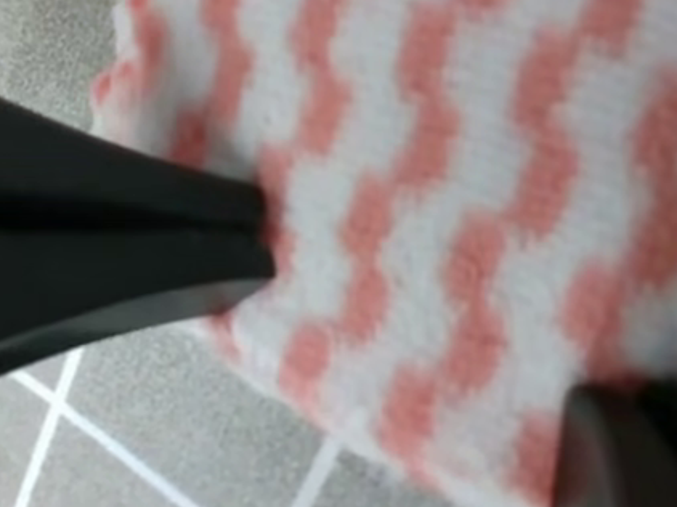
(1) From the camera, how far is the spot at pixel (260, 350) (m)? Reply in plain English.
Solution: Seen from the camera, the spot at pixel (260, 350) lies at a depth of 0.149 m.
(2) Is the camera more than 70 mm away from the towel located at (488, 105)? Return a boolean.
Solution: True
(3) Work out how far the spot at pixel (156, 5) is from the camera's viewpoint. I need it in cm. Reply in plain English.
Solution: In camera coordinates, the spot at pixel (156, 5) has a depth of 15.4 cm.
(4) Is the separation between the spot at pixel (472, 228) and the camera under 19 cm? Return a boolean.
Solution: True
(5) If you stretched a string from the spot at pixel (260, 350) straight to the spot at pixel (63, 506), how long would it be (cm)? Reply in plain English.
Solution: The Euclidean distance from the spot at pixel (260, 350) to the spot at pixel (63, 506) measures 5.9 cm.
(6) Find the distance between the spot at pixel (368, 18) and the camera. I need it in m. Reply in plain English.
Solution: Measured from the camera, the spot at pixel (368, 18) is 0.137 m away.
